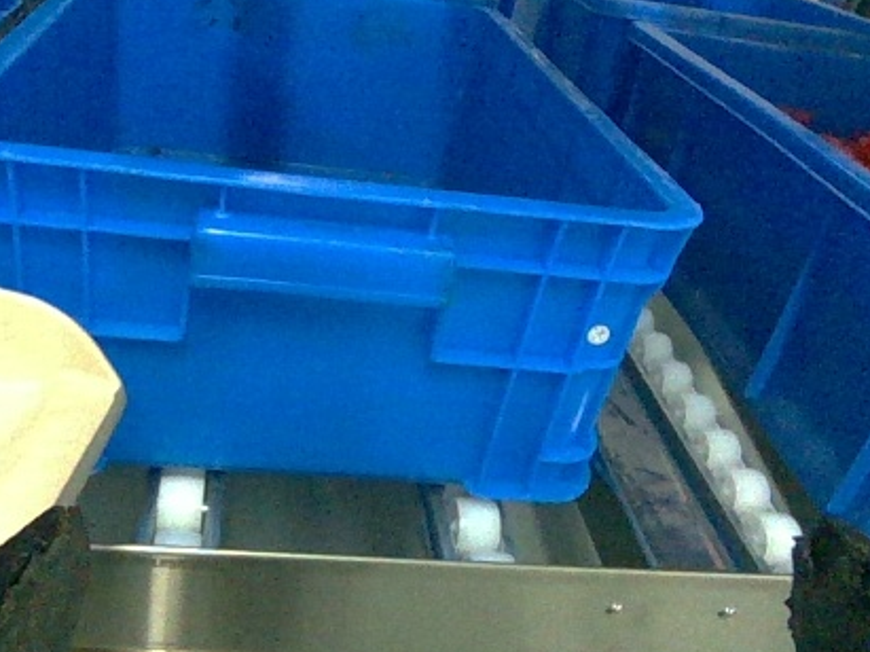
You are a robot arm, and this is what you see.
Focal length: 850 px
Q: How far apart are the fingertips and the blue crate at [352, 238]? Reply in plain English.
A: From the fingertips, the distance to the blue crate at [352, 238] comes to 239 millimeters.
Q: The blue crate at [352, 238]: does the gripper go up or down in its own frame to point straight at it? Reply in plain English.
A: In the tool frame, the vertical direction toward the blue crate at [352, 238] is down.
